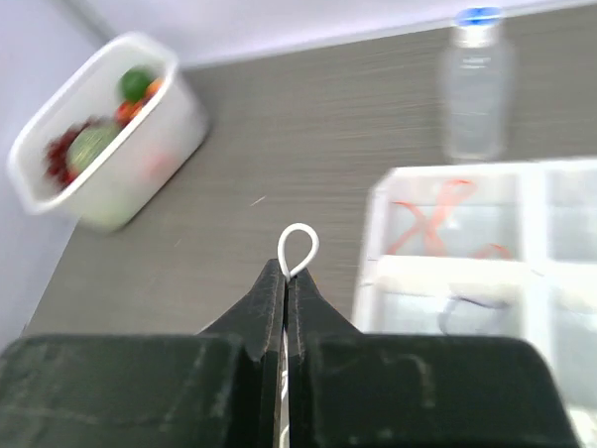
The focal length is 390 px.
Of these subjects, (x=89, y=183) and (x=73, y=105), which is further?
(x=73, y=105)

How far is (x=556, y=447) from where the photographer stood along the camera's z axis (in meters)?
0.030

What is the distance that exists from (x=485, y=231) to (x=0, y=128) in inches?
33.38

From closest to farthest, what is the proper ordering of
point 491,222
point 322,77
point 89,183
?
1. point 491,222
2. point 89,183
3. point 322,77

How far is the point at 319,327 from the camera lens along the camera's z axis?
0.283ft

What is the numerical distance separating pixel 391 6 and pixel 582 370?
1.926 ft

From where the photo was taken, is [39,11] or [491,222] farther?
[39,11]

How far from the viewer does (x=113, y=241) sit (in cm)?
72.4

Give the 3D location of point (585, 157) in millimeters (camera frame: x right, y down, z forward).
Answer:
(337, -79, 456)

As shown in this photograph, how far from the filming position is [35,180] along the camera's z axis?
718 mm

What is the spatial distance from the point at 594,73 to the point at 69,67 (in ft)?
3.093

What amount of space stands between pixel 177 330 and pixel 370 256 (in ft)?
1.036

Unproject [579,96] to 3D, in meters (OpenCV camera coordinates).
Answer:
(0.355, -0.161, 0.491)

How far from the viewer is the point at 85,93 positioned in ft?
2.527

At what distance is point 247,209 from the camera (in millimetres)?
626

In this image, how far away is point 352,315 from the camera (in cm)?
48.3

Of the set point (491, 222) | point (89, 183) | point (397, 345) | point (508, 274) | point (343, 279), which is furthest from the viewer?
point (89, 183)

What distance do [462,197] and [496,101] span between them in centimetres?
11.7

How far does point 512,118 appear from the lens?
1.686 ft

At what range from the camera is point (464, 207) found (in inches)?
19.05

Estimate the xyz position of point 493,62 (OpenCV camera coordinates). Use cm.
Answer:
(18.3, -15.1, 36.4)

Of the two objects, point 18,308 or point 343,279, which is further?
point 18,308

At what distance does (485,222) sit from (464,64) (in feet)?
0.621
